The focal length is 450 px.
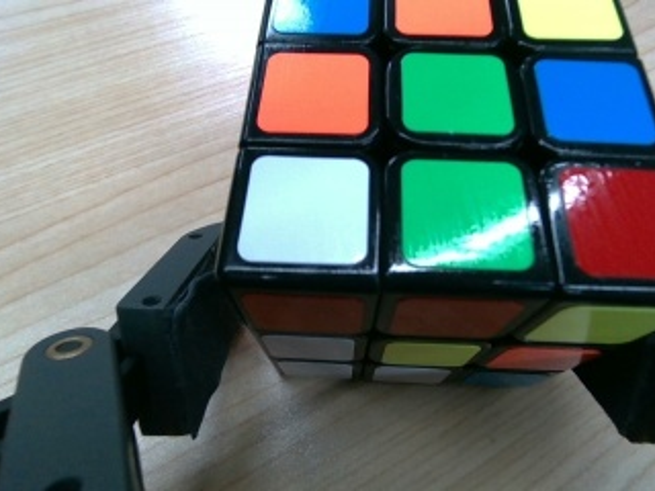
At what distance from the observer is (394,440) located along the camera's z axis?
92 mm

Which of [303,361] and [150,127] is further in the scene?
[150,127]

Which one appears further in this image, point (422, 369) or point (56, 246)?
point (56, 246)

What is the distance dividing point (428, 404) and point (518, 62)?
0.227ft

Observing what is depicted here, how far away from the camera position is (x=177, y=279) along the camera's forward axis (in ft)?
0.233

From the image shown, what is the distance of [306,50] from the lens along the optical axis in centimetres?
6.1

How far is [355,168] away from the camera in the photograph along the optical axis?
0.170 ft

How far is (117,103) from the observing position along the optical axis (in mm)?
137

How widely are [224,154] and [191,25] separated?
0.058 m

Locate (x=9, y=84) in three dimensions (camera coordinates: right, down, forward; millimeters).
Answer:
(-100, -50, 142)

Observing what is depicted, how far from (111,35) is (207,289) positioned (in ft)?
0.395

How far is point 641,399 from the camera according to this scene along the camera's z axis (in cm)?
6.2

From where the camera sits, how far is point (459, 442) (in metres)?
0.092

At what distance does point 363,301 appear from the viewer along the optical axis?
1.91 inches

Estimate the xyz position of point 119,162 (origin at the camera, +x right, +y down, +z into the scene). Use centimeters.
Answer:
(-5.8, -2.3, 12.7)

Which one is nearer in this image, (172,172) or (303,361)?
(303,361)

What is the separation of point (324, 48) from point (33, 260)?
0.314 ft

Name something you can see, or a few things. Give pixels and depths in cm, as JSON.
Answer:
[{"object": "cube", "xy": [461, 193], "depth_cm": 5.0}]
